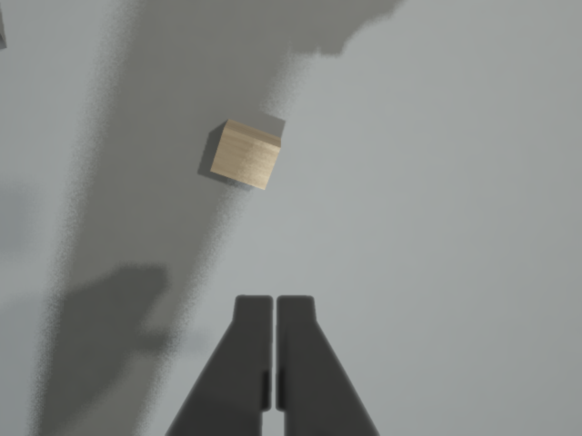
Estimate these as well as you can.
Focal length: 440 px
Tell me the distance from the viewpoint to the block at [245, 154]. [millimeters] 201 mm
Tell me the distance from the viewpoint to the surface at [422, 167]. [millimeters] 222 mm
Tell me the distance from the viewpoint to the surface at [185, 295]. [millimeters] 255 mm
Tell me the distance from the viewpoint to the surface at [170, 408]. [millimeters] 294 mm
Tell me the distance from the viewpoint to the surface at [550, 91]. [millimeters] 207 mm
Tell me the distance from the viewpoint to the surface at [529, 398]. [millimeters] 293 mm
